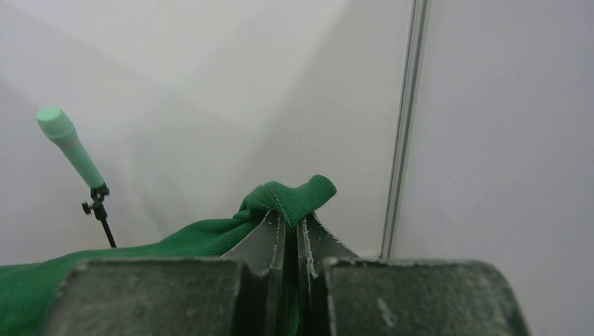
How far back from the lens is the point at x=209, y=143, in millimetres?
755
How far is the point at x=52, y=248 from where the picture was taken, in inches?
33.7
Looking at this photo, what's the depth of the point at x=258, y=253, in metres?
0.080
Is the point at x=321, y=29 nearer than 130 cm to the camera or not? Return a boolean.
True
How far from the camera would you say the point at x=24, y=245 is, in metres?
0.844
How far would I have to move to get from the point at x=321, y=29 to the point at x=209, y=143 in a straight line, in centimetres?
37.5
